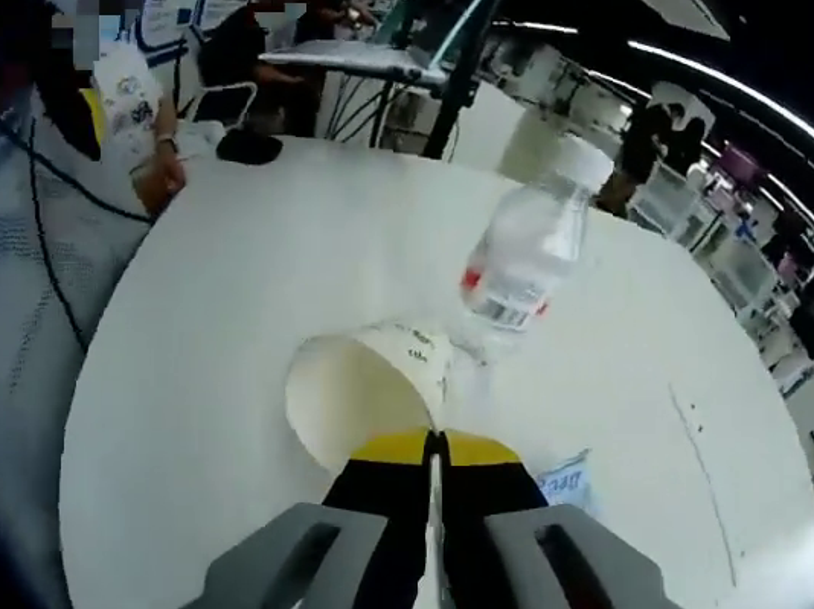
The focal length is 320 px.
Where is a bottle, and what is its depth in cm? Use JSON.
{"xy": [528, 251], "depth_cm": 16.3}
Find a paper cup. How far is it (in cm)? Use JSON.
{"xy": [365, 382], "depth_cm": 11.6}
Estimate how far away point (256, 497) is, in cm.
13.0
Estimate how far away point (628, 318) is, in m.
0.369
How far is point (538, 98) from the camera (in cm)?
453.4
